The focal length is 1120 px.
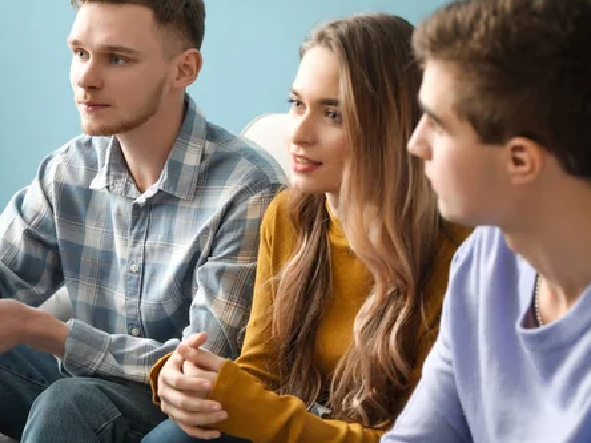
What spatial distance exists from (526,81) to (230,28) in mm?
1801

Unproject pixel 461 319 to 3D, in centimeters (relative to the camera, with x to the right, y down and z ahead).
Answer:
(20, 12, 134)

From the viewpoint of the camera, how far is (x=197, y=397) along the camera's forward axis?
152cm

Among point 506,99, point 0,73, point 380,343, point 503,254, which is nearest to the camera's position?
point 506,99

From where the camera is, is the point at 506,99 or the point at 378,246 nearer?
the point at 506,99

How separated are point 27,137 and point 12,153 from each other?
8 cm

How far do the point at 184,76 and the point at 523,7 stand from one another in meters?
1.10

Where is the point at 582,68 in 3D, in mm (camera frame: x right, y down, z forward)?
(275, -147, 1081)

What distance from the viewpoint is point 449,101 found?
45.5 inches

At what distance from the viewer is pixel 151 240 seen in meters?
2.02

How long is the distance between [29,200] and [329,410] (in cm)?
80

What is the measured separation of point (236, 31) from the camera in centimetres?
281

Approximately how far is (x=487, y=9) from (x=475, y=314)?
0.39 metres

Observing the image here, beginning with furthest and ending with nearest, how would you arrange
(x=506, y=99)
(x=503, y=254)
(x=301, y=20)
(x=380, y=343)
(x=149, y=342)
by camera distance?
(x=301, y=20)
(x=149, y=342)
(x=380, y=343)
(x=503, y=254)
(x=506, y=99)

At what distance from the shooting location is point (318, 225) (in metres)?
1.75

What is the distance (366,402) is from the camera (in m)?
1.62

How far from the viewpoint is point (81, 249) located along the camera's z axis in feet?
6.89

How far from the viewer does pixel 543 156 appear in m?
1.13

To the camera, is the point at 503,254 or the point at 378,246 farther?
the point at 378,246

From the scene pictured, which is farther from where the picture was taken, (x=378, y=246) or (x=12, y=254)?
(x=12, y=254)

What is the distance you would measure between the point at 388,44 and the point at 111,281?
741 millimetres

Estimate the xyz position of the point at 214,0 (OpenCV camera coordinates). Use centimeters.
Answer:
(-20, -56, 284)

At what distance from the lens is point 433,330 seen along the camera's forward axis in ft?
5.31
